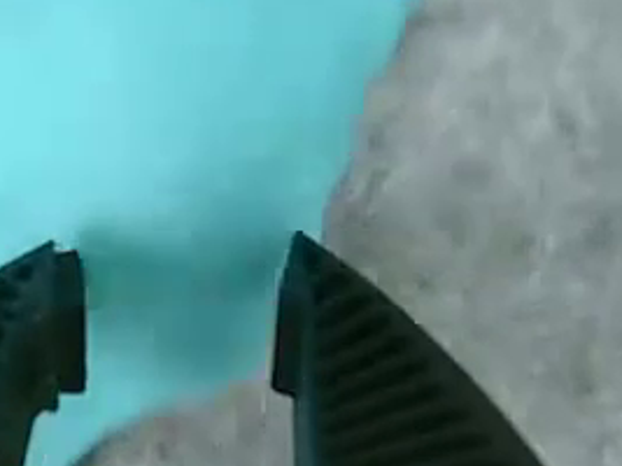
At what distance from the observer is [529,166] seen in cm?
15.3

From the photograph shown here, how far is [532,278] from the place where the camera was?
0.162 metres

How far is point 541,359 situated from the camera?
0.170 m

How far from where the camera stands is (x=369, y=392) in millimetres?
108

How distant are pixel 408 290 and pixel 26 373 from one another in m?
0.065

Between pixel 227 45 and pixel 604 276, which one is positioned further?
pixel 604 276

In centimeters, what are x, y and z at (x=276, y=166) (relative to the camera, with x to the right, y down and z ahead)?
(-0.5, -0.9, 14.7)

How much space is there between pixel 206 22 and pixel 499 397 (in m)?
0.077

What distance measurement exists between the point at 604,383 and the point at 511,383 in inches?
0.54

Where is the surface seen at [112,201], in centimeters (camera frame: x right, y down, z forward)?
(-2.8, -0.4, 14.7)

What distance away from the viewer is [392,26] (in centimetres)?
13.9

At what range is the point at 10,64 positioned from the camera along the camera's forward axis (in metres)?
0.136

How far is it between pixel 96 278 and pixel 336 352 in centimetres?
5.2

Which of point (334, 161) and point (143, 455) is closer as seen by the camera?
point (334, 161)

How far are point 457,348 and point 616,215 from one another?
0.030 meters

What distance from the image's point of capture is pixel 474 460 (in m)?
0.099

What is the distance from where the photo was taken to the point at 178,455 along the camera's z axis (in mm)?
174

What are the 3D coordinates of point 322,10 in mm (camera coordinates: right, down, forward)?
(2, -29, 137)

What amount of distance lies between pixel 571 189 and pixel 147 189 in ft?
0.193

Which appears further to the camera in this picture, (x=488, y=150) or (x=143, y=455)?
(x=143, y=455)

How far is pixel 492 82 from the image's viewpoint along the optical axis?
0.478ft
